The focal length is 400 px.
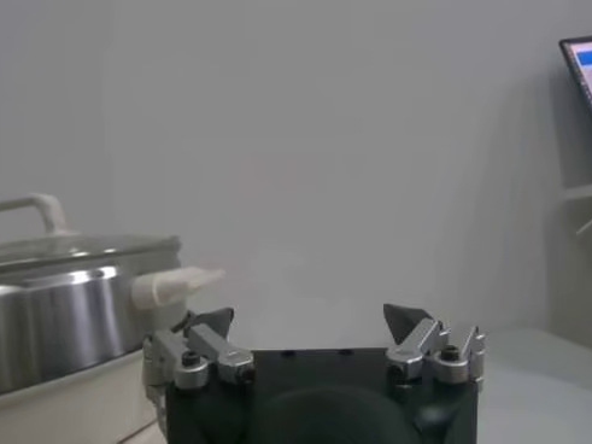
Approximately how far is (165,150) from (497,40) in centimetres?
58.2

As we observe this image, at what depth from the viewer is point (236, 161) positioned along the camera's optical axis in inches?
26.32

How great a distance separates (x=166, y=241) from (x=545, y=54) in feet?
2.23

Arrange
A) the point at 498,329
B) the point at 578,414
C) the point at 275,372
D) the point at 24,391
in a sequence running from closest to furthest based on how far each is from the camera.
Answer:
1. the point at 275,372
2. the point at 24,391
3. the point at 578,414
4. the point at 498,329

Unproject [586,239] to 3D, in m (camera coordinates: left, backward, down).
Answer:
(-0.477, -0.641, 0.029)

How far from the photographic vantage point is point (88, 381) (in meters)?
0.26

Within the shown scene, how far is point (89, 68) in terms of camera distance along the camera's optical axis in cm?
66.9

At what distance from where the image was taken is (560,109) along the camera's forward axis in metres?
0.65

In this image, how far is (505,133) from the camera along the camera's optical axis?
0.65m

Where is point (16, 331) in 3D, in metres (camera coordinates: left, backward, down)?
(0.164, -0.230, 0.064)

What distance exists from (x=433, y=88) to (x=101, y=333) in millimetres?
608

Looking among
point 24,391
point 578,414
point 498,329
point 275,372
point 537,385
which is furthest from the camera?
point 498,329

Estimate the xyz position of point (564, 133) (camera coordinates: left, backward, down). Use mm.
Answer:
(-446, -653, -147)

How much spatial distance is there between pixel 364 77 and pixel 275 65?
0.488 ft

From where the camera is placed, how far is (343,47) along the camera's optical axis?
660 millimetres

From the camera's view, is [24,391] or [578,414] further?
[578,414]

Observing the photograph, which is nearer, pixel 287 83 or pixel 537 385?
pixel 537 385

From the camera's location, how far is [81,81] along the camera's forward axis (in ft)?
2.20

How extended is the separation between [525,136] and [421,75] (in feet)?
0.66

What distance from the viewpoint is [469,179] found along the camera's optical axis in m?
0.65

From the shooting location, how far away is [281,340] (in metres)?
0.65

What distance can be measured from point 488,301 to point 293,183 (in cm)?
37.5

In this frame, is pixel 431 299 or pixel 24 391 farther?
pixel 431 299
